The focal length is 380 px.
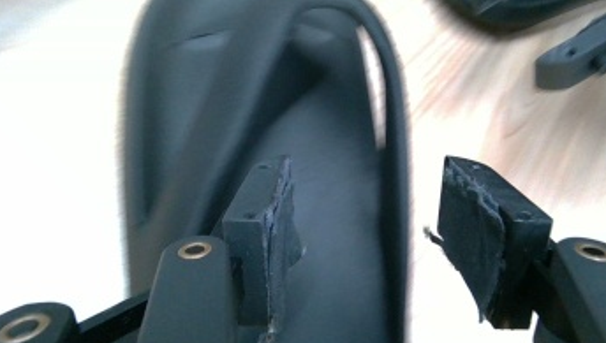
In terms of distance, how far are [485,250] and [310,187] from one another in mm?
110

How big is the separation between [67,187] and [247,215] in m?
0.123

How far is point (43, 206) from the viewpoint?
6.31 inches

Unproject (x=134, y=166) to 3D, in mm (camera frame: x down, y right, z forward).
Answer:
(-2, -72, 170)

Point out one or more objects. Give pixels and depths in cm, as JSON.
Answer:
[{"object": "flip-flop", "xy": [309, 102], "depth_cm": 19.8}]

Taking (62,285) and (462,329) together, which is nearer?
(62,285)

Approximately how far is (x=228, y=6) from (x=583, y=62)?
0.552 ft

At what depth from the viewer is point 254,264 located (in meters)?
0.077

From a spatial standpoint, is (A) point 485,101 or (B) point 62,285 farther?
(A) point 485,101

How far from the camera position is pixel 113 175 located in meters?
0.171

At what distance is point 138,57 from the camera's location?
18.9 centimetres

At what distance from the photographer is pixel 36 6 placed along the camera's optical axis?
0.197 m

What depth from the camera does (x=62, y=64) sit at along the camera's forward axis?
18.7 cm

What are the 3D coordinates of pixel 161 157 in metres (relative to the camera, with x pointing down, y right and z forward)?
(-0.006, -0.062, 0.172)

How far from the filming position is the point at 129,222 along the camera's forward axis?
0.162 m

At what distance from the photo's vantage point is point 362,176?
0.627 feet

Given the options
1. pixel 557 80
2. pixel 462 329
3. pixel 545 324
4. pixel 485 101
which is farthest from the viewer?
pixel 485 101

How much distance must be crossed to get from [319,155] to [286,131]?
2.0cm
